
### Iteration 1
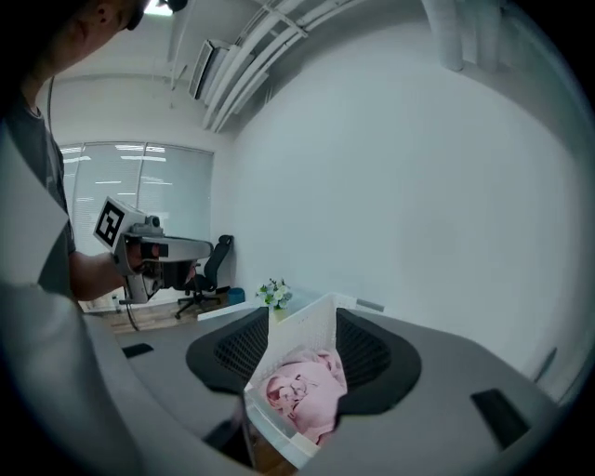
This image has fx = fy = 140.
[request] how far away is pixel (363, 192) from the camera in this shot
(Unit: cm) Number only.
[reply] 62
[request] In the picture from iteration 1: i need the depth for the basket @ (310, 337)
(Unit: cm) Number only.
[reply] 34
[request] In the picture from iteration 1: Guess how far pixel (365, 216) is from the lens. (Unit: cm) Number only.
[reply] 61

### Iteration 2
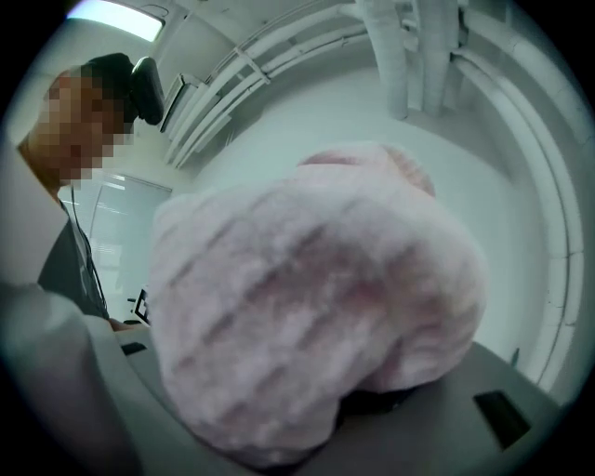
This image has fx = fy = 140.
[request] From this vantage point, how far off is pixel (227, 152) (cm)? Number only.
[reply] 138
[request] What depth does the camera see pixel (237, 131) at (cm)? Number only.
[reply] 137
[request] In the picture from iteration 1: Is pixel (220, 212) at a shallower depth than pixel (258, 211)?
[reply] no
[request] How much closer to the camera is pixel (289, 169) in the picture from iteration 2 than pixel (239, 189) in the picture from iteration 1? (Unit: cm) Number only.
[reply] 86
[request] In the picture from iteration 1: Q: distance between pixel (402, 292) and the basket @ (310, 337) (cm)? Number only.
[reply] 44
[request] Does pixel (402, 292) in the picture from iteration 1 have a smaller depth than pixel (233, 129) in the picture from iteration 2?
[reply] yes
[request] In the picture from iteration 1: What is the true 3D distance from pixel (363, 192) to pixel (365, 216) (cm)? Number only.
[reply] 11
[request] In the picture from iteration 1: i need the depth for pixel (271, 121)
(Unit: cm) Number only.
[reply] 116
